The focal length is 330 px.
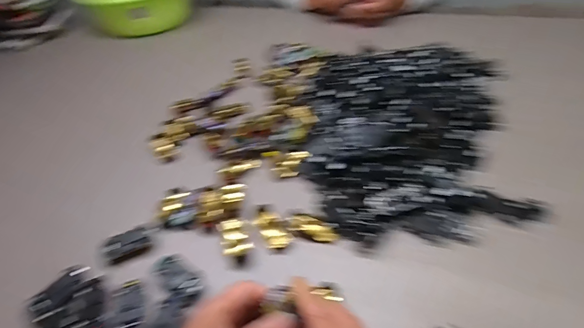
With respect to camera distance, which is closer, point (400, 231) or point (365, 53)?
point (400, 231)

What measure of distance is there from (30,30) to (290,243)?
1043 millimetres

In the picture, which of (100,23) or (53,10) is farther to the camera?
(53,10)

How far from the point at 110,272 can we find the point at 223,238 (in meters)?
0.141

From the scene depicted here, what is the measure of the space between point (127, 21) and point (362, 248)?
2.814 ft

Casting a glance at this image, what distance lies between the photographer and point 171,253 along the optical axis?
425mm

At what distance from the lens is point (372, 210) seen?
1.438 feet

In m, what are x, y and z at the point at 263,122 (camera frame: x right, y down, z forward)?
(-0.052, -0.077, 0.613)

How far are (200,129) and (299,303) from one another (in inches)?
16.32

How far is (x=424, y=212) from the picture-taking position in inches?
17.22

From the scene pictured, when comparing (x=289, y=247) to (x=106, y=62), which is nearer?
(x=289, y=247)

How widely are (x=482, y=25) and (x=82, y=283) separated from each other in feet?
4.824

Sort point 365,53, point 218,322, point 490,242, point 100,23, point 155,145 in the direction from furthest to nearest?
point 100,23, point 365,53, point 155,145, point 490,242, point 218,322

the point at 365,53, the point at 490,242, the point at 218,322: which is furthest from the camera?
the point at 365,53

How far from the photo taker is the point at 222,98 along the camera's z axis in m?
0.716

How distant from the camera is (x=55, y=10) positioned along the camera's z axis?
104.9cm

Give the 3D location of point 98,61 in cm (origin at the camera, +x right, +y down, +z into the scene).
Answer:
(-50.1, -26.5, 86.6)

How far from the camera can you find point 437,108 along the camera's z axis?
56.6 centimetres

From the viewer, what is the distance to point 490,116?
576 millimetres

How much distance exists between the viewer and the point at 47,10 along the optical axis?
99.2cm

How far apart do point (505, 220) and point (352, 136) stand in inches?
9.03

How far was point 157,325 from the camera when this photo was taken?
0.351 meters

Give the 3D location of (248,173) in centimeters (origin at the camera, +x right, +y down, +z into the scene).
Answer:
(-6.9, 1.4, 53.1)
